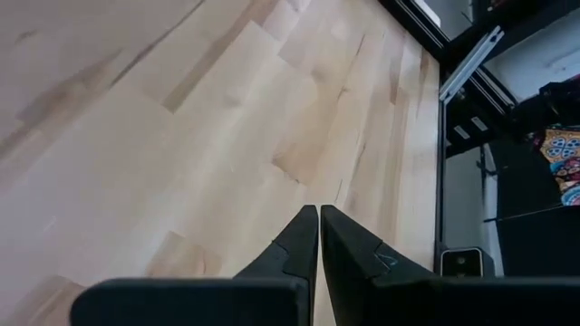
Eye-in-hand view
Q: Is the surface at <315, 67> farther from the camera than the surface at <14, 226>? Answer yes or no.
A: yes
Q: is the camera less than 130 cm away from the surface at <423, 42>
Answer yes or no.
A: yes
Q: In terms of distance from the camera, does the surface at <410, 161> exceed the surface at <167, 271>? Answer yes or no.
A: yes
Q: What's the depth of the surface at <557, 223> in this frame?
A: The surface at <557, 223> appears at a camera distance of 190.1 cm.
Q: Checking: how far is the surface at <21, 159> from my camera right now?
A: In camera coordinates, the surface at <21, 159> has a depth of 16.6 cm.
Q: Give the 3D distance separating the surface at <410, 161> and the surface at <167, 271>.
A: From the surface at <410, 161> to the surface at <167, 271> it is 32.1 cm.
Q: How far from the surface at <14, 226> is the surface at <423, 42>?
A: From the surface at <423, 42> to the surface at <14, 226> it is 62.7 cm.
